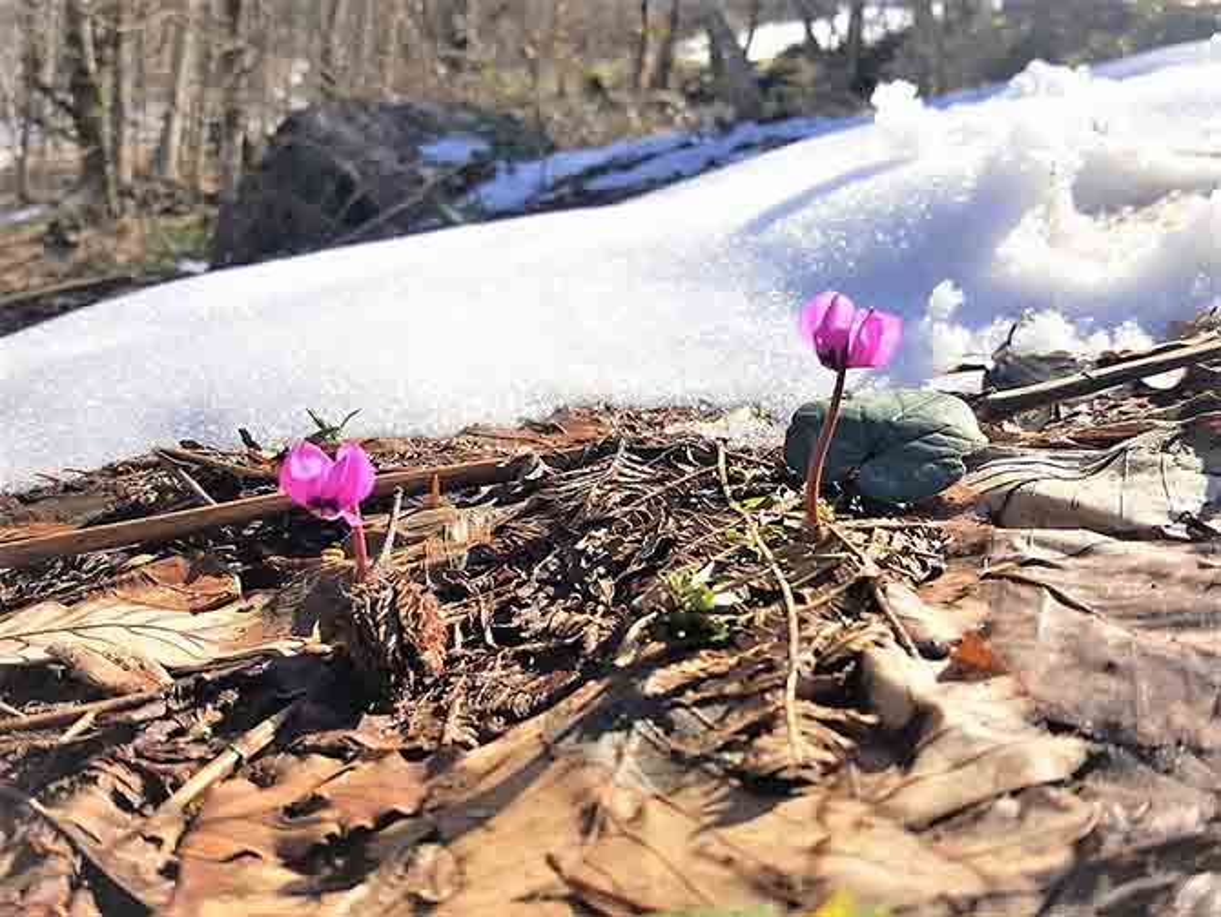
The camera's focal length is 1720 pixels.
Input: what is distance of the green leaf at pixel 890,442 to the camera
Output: Looks like 34.5 centimetres.
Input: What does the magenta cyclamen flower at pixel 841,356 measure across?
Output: My estimate is 1.6 centimetres.
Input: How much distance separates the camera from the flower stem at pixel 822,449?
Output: About 31.8 centimetres from the camera.
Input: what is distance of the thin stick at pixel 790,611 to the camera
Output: Roughly 28.9 centimetres from the viewpoint.
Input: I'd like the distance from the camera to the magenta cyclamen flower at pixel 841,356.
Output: Its depth is about 31.9 centimetres.
